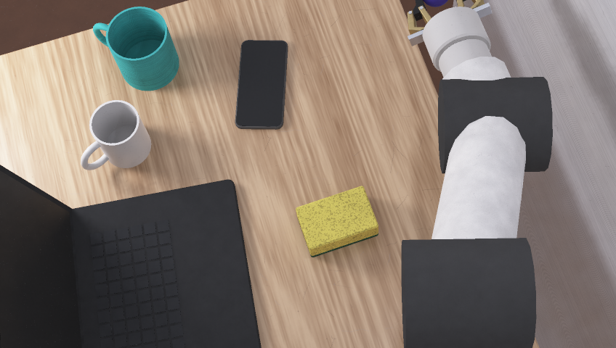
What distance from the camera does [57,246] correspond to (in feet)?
4.415

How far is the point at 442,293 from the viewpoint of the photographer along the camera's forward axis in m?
0.916

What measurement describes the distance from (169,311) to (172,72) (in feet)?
1.192

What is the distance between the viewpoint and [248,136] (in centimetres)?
145.9

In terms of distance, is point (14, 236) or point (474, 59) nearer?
point (474, 59)

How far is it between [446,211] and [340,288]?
1.238 feet

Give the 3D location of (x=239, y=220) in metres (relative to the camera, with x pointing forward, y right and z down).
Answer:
(1.399, -0.096, 0.064)

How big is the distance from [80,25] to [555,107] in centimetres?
151.3

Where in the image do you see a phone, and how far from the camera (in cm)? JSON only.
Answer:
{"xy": [261, 85], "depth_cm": 148.1}

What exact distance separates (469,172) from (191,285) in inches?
19.03

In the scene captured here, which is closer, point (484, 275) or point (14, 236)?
point (484, 275)

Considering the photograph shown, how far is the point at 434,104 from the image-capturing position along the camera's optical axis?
4.791ft

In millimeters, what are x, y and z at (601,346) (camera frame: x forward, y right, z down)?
(1563, 458, 270)

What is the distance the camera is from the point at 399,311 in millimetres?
1346

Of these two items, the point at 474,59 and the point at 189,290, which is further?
the point at 189,290

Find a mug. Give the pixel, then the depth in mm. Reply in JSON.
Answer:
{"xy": [140, 41], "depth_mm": 1526}

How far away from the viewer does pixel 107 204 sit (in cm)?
141.9

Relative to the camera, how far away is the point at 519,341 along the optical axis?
0.928 metres

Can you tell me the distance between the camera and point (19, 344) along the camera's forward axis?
118.2cm
